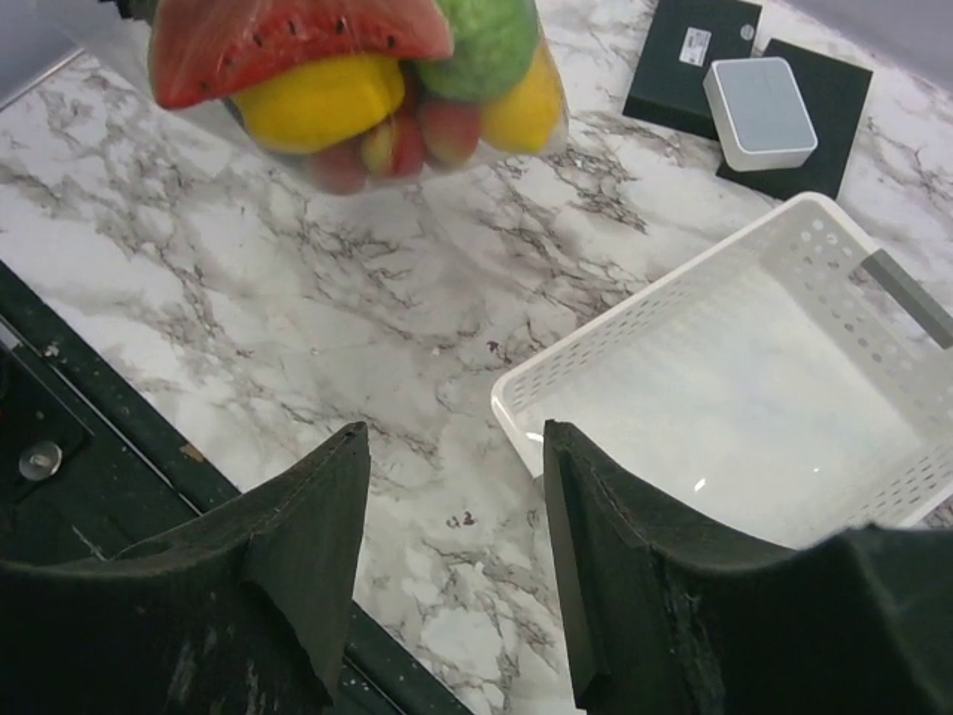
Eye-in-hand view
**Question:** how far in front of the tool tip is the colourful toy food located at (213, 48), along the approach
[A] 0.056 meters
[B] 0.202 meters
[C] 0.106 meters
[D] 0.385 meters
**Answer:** B

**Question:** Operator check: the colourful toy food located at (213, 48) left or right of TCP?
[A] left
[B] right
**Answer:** A

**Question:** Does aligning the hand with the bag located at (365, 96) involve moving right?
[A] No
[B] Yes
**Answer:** A

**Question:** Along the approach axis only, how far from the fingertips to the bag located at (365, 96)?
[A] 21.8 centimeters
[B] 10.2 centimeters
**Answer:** A

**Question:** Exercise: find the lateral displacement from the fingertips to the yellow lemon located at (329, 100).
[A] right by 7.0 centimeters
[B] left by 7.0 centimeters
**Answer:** B

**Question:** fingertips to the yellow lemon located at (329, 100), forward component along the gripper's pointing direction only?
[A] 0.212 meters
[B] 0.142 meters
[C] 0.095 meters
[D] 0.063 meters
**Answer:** A

